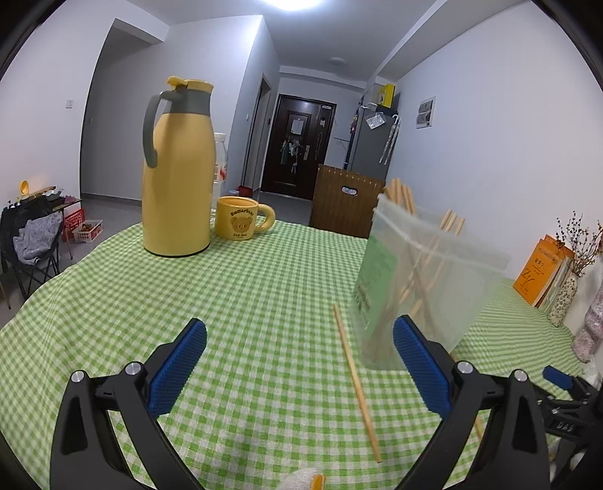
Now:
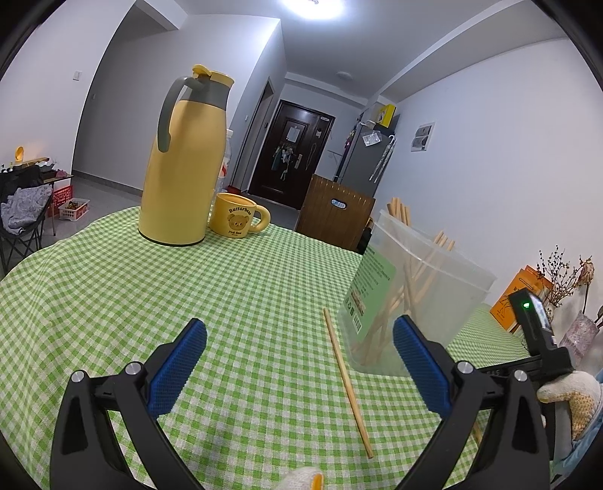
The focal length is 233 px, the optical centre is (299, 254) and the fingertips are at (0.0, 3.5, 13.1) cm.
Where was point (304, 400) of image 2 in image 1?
[309, 404]
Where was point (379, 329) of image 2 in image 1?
[389, 323]
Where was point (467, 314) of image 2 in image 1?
[484, 296]
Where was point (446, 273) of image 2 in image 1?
[453, 258]
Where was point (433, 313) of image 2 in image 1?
[447, 300]
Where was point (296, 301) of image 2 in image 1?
[304, 299]
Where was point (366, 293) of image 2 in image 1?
[371, 285]
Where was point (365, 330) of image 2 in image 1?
[373, 326]
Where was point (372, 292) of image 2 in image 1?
[376, 285]
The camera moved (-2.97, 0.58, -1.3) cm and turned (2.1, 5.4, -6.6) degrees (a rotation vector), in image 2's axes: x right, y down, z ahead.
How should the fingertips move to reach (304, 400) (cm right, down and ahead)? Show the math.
In image 1: (309, 404)
Lens distortion: too large to triangulate
Estimated depth ≈ 19.7 cm
Right of the camera ≈ 0.5 cm
Down from the camera ≈ 14.5 cm
From the fingertips = (right, down, depth) - fingertips = (0.5, 14.5, 19.7) - (0.0, 3.5, 13.1) = (0.5, 11.0, 6.6) cm
Between the fingers? no
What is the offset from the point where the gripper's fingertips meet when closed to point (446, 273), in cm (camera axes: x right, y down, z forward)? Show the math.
In image 1: (453, 258)
Lens distortion: too large to triangulate
Estimated depth ≈ 19.6 cm
Right of the camera ≈ 14.5 cm
Down from the camera ≈ 1.9 cm
From the fingertips = (right, down, depth) - fingertips = (14.5, 1.9, 19.6) - (0.0, 3.5, 13.1) = (14.5, -1.6, 6.5) cm
Between the fingers? no
